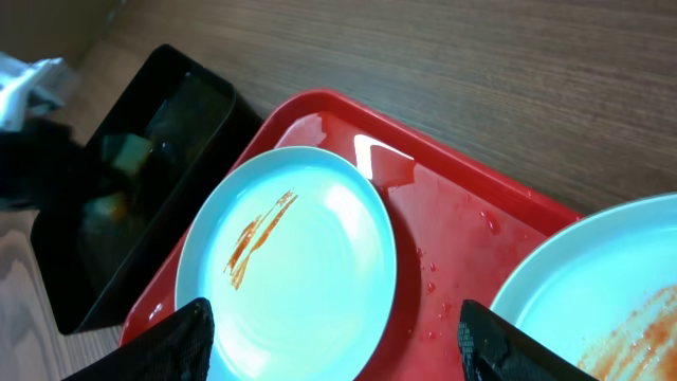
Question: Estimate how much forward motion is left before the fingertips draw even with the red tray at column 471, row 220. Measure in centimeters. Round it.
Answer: About 11 centimeters.

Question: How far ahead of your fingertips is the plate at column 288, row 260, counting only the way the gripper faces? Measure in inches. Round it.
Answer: About 5 inches.

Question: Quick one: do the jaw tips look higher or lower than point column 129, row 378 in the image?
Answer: Higher.

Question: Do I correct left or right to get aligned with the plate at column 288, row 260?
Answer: Left.

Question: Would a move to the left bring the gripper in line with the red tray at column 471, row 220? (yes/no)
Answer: No.

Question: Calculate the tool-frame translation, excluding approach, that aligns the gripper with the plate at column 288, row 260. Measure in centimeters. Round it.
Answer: Left: 4 centimeters, down: 8 centimeters.

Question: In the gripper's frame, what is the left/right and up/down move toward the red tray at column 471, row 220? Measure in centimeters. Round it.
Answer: Right: 8 centimeters, down: 3 centimeters.

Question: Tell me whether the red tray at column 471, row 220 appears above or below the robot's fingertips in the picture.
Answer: Above.

